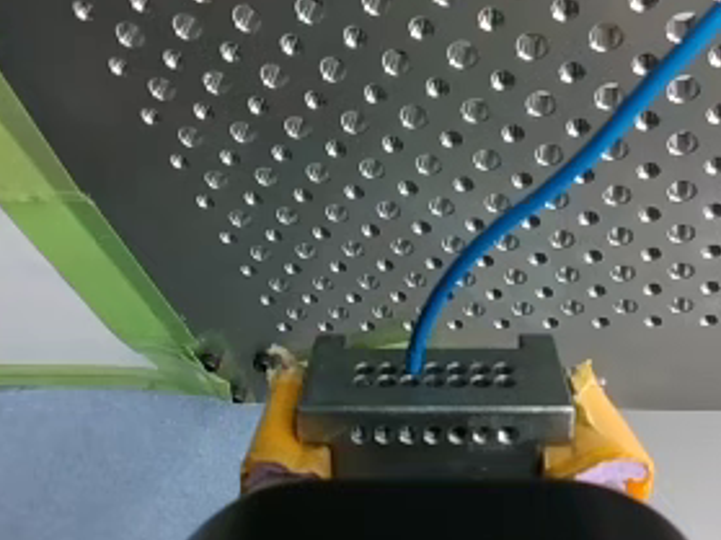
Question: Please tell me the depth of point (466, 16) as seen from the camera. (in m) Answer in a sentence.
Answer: The distance between the lens and point (466, 16) is 0.217 meters.

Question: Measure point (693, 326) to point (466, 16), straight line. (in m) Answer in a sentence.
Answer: The segment joining point (693, 326) and point (466, 16) has a length of 0.162 meters.

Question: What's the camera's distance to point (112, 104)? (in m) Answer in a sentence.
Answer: Seen from the camera, point (112, 104) lies at a depth of 0.273 meters.

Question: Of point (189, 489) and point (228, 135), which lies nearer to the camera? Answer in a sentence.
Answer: Of point (189, 489) and point (228, 135), the one in front from the camera's view is point (228, 135).

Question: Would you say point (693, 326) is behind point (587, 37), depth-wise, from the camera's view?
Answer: yes

